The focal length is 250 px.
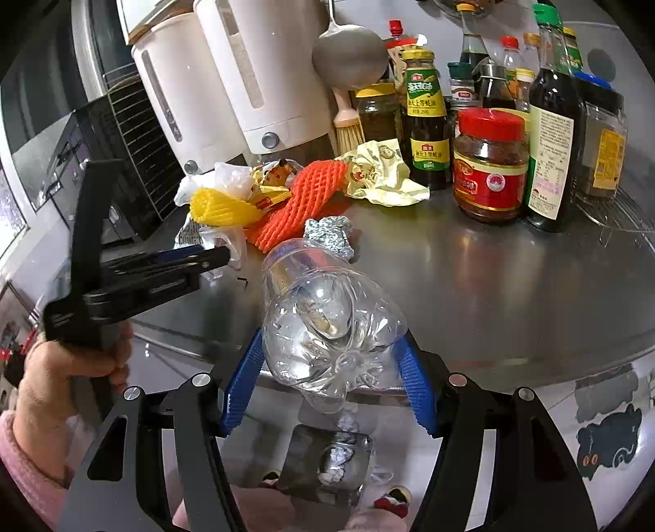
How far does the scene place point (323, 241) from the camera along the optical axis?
9.01 inches

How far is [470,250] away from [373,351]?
0.167 meters

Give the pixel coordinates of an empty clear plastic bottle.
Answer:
[324,323]

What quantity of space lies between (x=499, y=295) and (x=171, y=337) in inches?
12.35

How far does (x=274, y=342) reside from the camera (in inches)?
4.21

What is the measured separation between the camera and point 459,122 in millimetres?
196

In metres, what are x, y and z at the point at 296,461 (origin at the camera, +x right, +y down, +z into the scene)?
(-0.019, 0.121, 0.123)

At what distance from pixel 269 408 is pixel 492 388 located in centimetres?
15.2

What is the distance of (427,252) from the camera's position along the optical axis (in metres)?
0.225

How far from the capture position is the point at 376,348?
0.104 metres

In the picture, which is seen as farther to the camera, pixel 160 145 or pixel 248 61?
pixel 160 145

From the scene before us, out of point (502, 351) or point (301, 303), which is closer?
point (301, 303)

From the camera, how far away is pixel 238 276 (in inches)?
10.54

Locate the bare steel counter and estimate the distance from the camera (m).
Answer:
(471,278), 0.189 m

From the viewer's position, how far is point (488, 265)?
7.60 inches

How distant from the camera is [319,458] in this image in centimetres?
12.3

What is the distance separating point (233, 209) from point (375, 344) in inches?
7.84

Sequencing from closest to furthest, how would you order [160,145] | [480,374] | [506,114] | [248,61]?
[480,374] → [506,114] → [248,61] → [160,145]

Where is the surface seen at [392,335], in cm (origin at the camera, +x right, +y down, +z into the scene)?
(2.9, 2.9, 10.5)
